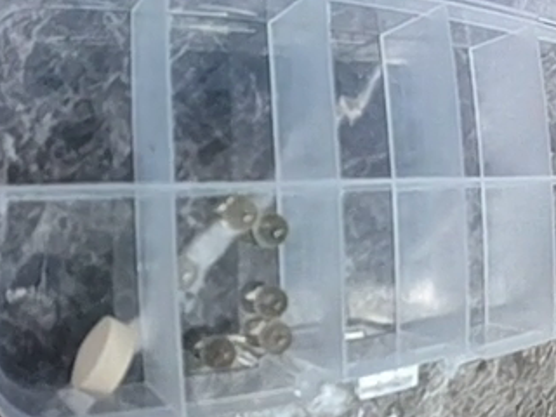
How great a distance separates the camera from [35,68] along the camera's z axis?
0.281ft

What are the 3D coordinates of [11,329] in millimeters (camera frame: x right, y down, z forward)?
(-40, 19, 83)

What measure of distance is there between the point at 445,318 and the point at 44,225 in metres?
0.081

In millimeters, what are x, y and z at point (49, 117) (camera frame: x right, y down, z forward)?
(-35, -14, 87)

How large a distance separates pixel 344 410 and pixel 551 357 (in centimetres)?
6.2

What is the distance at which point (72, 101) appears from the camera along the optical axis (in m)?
0.088

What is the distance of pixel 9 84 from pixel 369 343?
0.078 metres

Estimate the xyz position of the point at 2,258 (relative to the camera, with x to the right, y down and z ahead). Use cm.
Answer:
(-4.1, 0.8, 8.3)

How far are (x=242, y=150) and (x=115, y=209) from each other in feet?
0.079

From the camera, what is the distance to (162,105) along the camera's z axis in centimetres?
9.0

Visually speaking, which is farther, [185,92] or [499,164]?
[499,164]

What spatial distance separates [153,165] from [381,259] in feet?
0.157

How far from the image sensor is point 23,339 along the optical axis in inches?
3.29

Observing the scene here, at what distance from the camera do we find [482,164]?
0.415 feet

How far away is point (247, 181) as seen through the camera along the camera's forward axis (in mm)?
101

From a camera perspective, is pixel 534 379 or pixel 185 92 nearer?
pixel 185 92

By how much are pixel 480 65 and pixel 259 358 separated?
8.0 centimetres

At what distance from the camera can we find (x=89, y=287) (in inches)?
3.50

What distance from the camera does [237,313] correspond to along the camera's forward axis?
0.100 meters

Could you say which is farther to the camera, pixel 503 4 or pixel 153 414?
pixel 503 4

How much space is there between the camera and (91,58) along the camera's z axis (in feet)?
0.295
